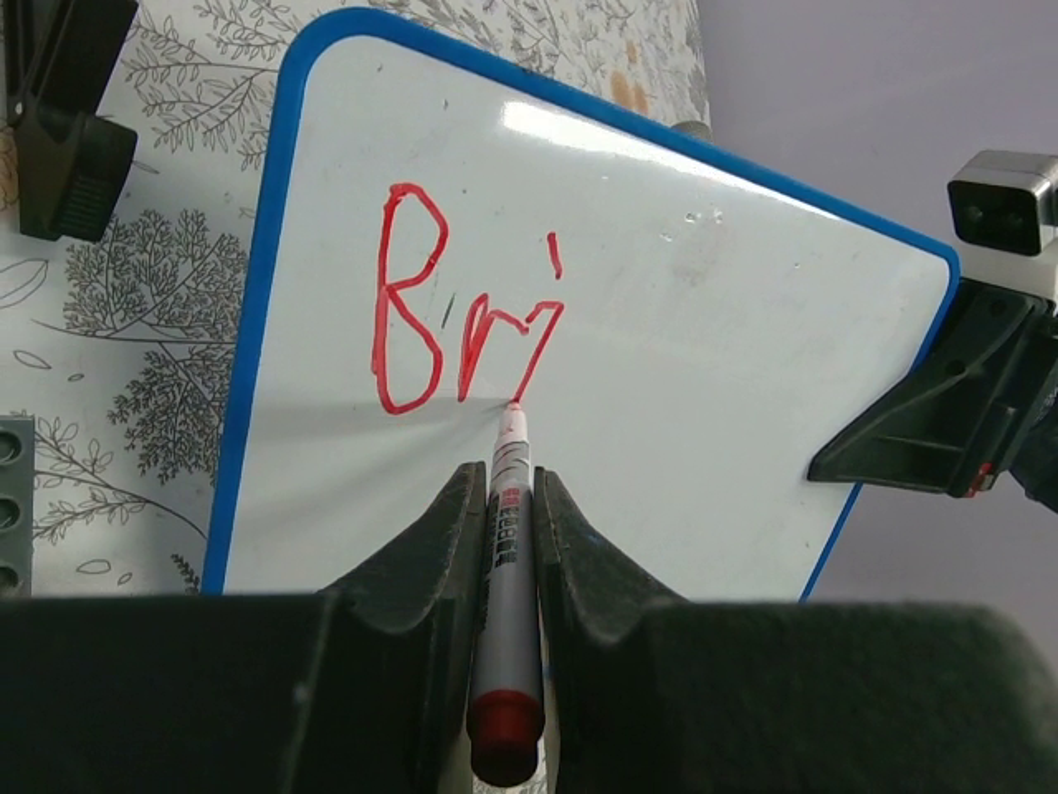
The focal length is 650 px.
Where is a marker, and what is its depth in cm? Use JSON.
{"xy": [505, 715], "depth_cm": 7.8}
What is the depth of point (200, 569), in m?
0.20
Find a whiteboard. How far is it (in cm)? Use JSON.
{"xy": [480, 235], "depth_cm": 17.7}
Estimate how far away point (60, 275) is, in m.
0.18
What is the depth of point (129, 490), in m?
0.19
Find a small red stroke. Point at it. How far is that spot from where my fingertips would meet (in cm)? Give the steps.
Where the fingertips would meet: at (509, 481), depth ≈ 14.9 cm
Small red stroke: at (387, 296), depth ≈ 17.1 cm
Forward = object depth − fingertip depth = 17.1 − 14.9 = 2.2 cm
Right of the fingertips ≈ -3.2 cm
Down from the fingertips ≈ -4.6 cm
Total distance = √(forward² + right² + down²) = √(2.2² + (-3.2)² + (-4.6)²) = 6.0 cm
